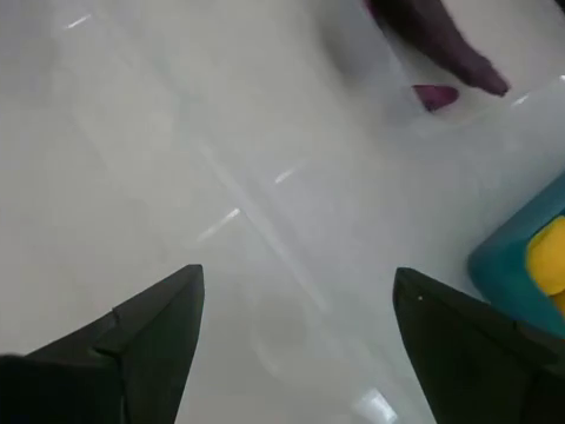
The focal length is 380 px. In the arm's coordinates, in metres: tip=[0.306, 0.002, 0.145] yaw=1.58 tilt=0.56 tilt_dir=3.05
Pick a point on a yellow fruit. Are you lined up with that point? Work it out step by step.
Yellow fruit: at (559, 249)
Where the gripper would land: (267, 286)
Offset right in the picture ≈ 0.175 m
Offset up in the picture ≈ 0.021 m
Picture right, in the arm's axes = (cos(yaw), sin(yaw)) = (cos(1.58), sin(1.58)) = (-0.009, 1.000)
Picture up, in the arm's axes = (-sin(yaw), cos(yaw)) = (-1.000, -0.009)
Move = offset right * picture right + offset up * picture up = 0.175 * (-0.009, 1.000) + 0.021 * (-1.000, -0.009) = (-0.023, 0.175) m
Goal = tip + move = (0.306, 0.002) + (-0.023, 0.175) = (0.283, 0.177) m
Length of the move = sqrt((-0.023)^2 + 0.175^2) = 0.177 m
Lined up (within 0.02 m)? 0.177 >= 0.02, so no
